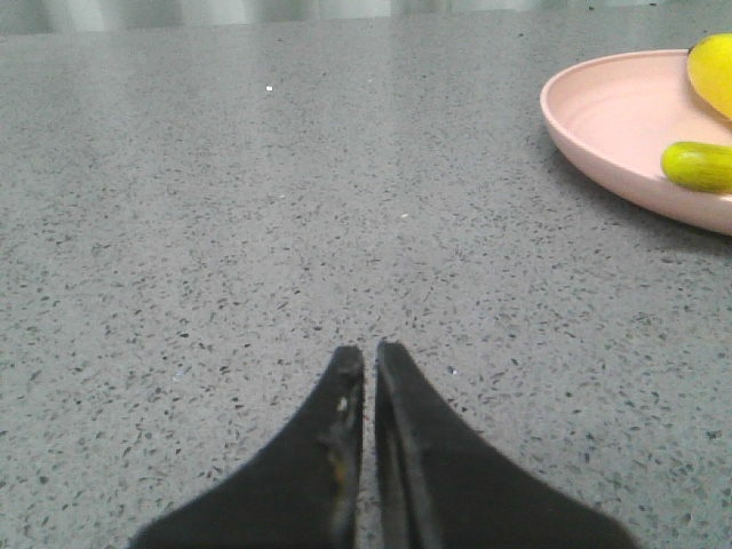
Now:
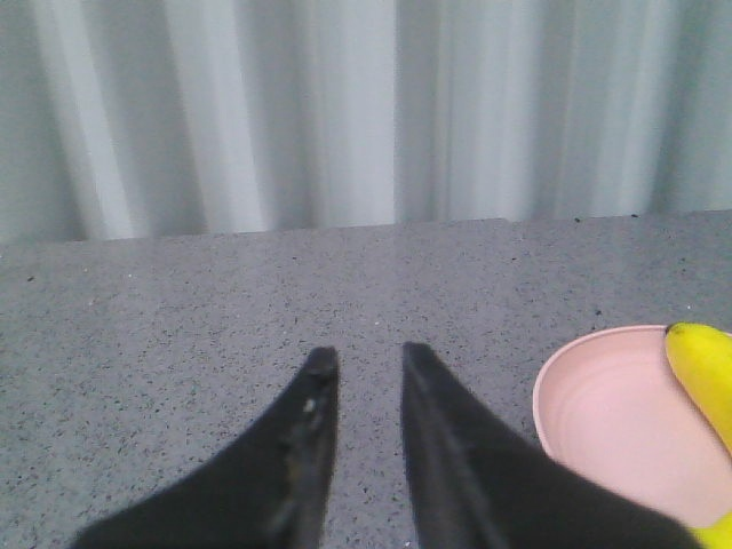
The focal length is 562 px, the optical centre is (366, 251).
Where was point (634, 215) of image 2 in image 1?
[652, 4]
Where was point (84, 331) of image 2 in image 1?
[49, 88]
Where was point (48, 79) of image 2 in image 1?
out of view
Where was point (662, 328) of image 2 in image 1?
[684, 52]
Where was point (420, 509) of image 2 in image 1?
on the gripper
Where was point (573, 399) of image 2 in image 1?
[582, 116]
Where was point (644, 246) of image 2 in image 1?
[663, 24]
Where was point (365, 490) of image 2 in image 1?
[353, 185]
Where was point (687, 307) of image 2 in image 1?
hidden
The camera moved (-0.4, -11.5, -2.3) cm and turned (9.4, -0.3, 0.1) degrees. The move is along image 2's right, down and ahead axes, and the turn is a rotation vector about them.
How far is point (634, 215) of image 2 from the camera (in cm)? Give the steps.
In image 1: (652, 4)
Lens distortion: small
Corrected for the turn = (652, 4) rotated by (-9.4, 0.3, -0.1) degrees = (639, 107)
Parallax in y = 107 - 215 = -108 px
Pixels from centre = 107 - 251 = -144 px
Depth = (focal length * move down - pixels from centre * move ahead) / parallax = (562 * (-11.5) - (-144) * (-2.3)) / (-108) = (-6463 - 331.2) / (-108) = -6794.2 / (-108) = 62.9 cm
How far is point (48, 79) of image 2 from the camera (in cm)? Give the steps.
In image 1: out of view, so can't triangulate
Estimated depth ~ 58.2 cm
